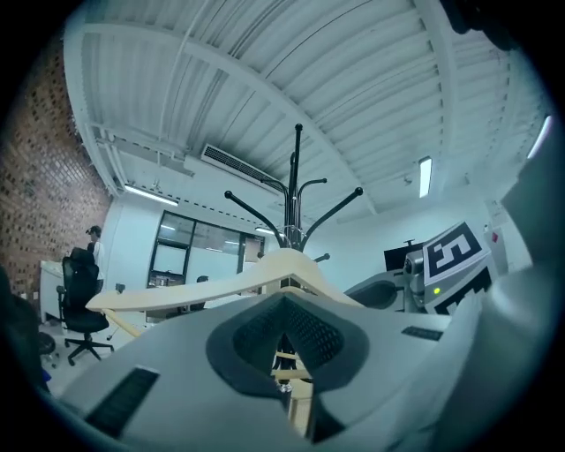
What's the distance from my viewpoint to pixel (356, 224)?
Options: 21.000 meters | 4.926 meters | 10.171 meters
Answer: 4.926 meters
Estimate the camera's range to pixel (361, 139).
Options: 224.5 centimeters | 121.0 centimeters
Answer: 224.5 centimeters
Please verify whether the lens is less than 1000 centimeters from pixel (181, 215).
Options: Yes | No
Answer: Yes
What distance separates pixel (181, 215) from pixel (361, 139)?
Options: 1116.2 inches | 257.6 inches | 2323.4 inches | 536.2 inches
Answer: 257.6 inches
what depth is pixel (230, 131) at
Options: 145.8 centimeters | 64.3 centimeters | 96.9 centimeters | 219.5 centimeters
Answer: 219.5 centimeters
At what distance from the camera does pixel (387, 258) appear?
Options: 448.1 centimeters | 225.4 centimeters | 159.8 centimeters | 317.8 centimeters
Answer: 317.8 centimeters
